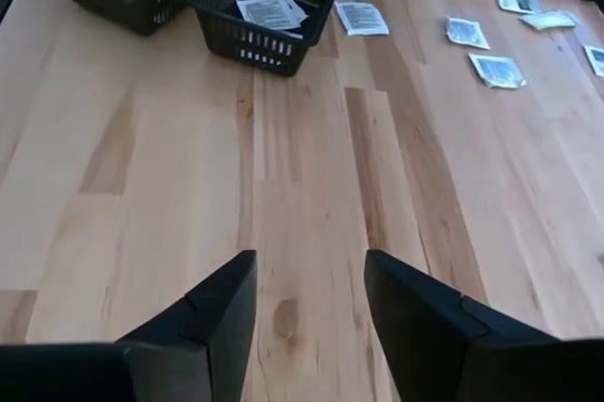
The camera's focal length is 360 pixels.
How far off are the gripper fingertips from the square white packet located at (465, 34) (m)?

roughly 0.44 meters

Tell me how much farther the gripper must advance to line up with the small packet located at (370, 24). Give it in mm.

roughly 357 millimeters

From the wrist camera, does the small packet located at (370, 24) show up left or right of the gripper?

right

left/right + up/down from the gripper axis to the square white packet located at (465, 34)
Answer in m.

right 0.21 meters and up 0.09 meters

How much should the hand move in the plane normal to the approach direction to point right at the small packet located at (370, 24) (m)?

right 0.09 meters and up 0.10 meters

